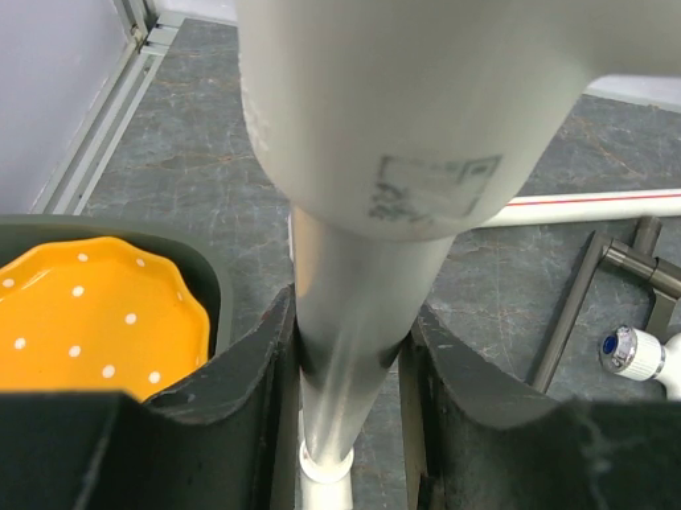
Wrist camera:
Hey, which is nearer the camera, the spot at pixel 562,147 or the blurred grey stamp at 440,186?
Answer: Looks like the blurred grey stamp at 440,186.
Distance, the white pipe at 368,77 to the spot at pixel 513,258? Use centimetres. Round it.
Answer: Around 42 centimetres.
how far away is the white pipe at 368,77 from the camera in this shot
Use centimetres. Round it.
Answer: It's 5 centimetres away.
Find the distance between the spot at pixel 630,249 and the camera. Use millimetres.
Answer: That's 425 millimetres.
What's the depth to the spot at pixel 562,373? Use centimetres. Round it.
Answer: Estimated at 40 centimetres.
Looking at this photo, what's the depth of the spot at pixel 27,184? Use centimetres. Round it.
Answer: The camera is 50 centimetres from the spot at pixel 27,184.
